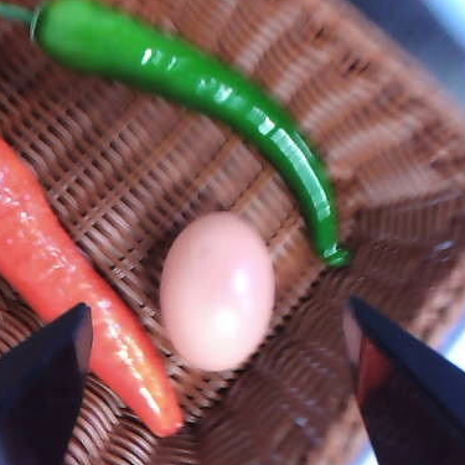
At what distance from the camera does the wicker basket appear?
253 millimetres
How much jaw opening does the egg require?
47 millimetres
Estimate the distance between the camera and the green chili pepper.
223 millimetres
